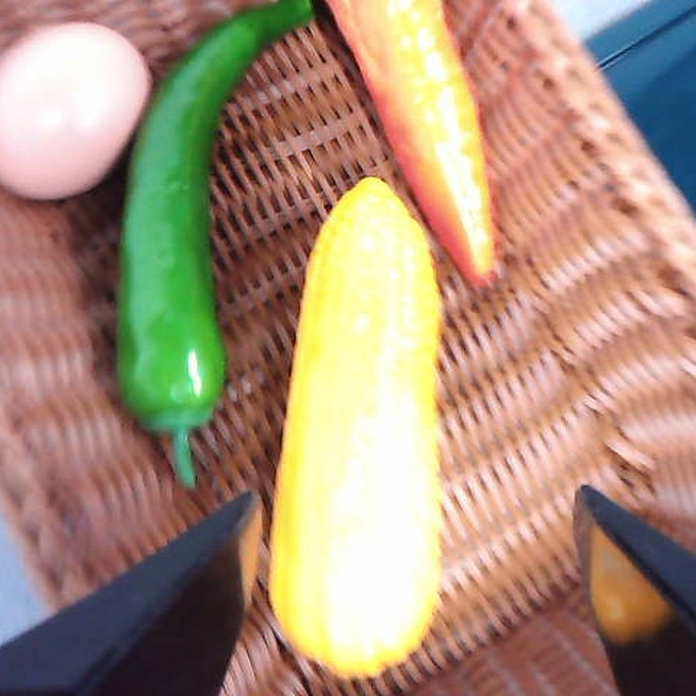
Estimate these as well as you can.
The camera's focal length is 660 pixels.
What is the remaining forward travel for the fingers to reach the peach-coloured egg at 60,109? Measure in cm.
11.0 centimeters

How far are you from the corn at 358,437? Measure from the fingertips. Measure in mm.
59 millimeters

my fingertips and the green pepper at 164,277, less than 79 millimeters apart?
No

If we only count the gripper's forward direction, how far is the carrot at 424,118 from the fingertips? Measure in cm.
11.8 centimeters

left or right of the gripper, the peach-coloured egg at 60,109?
Left

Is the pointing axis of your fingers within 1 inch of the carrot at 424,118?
No

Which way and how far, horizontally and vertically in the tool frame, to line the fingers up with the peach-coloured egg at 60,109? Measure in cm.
Left by 11.1 centimeters and up by 6.9 centimeters

